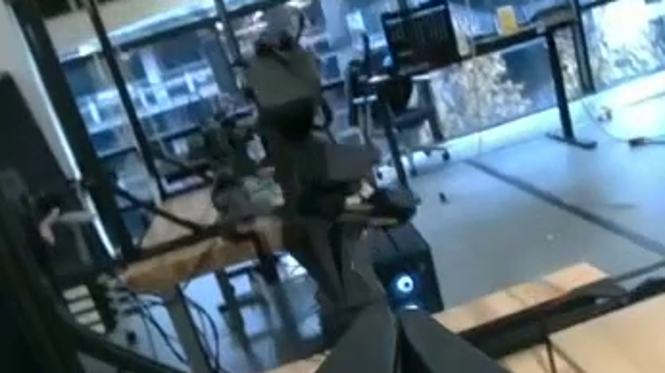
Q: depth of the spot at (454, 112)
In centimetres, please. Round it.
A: About 498 centimetres.
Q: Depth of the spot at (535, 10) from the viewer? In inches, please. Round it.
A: About 193 inches.
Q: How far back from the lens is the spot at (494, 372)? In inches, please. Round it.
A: About 3 inches.
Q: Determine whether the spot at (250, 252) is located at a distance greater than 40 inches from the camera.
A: Yes.
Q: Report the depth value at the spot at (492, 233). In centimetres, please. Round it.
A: About 353 centimetres.
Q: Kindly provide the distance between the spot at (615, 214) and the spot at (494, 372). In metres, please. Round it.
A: About 3.54 metres.
